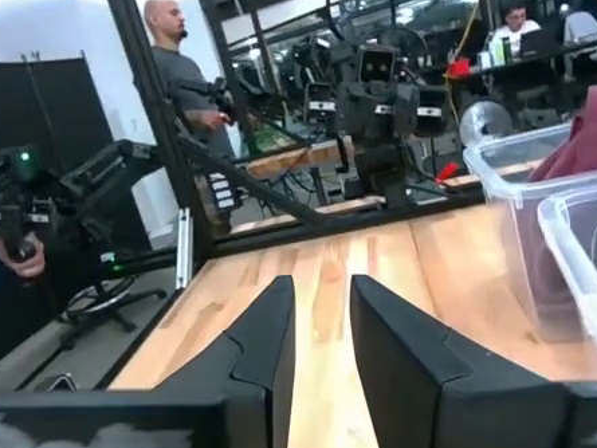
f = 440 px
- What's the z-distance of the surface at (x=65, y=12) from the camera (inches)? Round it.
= 132
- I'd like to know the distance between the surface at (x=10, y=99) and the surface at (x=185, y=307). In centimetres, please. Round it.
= 287
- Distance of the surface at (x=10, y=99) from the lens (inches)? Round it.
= 109
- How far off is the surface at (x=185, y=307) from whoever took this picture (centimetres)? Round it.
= 65
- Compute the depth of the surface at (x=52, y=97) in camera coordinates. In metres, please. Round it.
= 3.08
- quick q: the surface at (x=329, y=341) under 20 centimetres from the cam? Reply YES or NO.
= NO.
